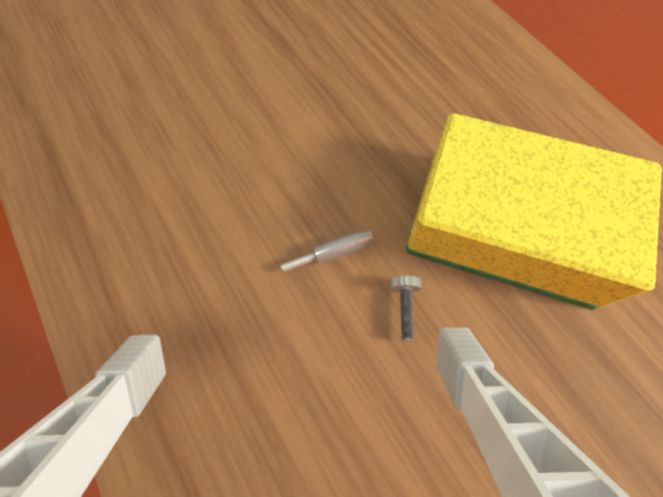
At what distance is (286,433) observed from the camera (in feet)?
0.535

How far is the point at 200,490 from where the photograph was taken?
157 mm

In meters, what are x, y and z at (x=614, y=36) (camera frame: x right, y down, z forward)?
(0.177, -0.133, 0.237)

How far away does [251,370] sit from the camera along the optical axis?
0.173m

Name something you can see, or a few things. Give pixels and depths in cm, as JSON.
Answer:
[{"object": "plug", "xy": [333, 249], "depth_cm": 18.3}, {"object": "bolt", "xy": [406, 302], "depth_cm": 17.2}, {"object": "sponge", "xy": [540, 213], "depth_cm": 15.3}]

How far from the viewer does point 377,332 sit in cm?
17.7

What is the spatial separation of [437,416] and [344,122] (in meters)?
0.162

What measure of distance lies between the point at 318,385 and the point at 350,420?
0.020 metres

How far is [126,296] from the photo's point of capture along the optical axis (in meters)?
0.188

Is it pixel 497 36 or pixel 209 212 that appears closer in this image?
pixel 209 212

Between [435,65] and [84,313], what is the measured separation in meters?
0.240

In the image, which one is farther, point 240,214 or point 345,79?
point 345,79

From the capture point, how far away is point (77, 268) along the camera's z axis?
0.194 m

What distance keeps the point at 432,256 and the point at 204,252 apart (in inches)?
4.52

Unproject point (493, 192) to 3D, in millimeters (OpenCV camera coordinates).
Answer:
(68, -24, 158)

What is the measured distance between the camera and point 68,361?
177 millimetres

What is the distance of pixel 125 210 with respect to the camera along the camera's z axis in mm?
205

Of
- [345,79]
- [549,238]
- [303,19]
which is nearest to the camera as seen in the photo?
[549,238]
